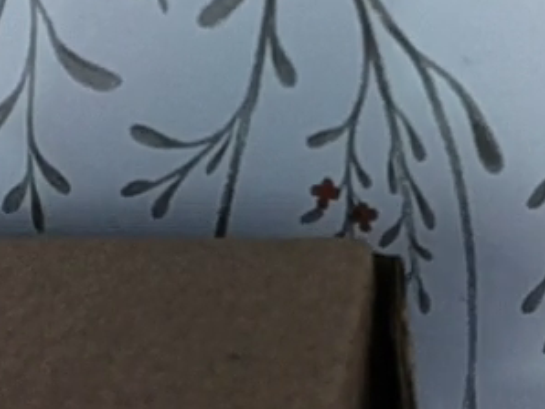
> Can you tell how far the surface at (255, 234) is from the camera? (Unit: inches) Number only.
3.5
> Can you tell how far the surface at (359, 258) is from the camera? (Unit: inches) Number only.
3.1
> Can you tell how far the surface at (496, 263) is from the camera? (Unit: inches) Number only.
3.4
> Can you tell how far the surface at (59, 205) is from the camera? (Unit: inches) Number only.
3.6
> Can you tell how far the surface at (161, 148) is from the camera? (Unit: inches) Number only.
3.4
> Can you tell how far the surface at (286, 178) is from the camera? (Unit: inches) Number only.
3.4
